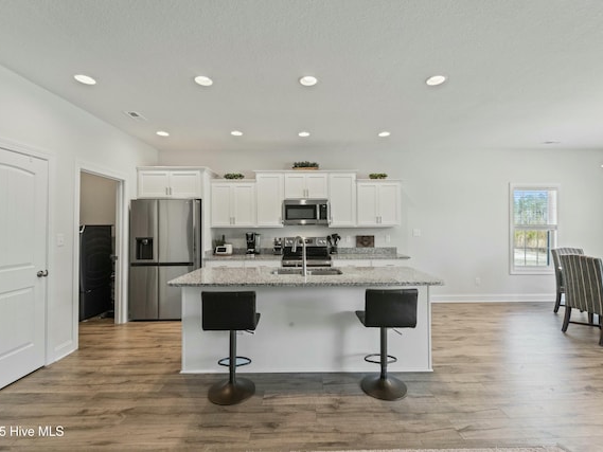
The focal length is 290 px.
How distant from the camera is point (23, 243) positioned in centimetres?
261

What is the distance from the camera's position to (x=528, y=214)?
509cm

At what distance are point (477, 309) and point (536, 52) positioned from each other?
3715 millimetres

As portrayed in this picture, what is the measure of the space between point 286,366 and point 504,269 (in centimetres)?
445

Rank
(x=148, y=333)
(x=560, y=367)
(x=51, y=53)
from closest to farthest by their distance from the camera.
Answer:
(x=51, y=53)
(x=560, y=367)
(x=148, y=333)

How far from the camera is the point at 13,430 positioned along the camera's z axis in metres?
1.95

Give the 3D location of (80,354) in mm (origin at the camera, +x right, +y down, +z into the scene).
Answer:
(-2349, 1362, 3106)

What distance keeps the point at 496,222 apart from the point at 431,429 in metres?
4.32

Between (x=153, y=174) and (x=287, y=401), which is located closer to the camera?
(x=287, y=401)

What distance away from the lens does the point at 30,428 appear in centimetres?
196

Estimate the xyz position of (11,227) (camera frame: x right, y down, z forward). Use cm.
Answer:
(-247, 1, 250)

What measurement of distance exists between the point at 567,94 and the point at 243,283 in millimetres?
3696

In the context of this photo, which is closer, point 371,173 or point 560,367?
point 560,367

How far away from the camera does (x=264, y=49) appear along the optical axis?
85.1 inches

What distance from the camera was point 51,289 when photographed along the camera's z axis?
2.89 metres

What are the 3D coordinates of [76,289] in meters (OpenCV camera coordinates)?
(-2.49, 0.71, 3.25)

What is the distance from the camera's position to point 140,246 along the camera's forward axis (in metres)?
4.17

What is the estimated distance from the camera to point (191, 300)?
2627mm

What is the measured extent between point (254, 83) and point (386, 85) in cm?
123

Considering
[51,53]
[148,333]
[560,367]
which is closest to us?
[51,53]

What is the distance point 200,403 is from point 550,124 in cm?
510

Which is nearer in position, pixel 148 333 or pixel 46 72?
pixel 46 72

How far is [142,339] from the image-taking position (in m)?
3.49
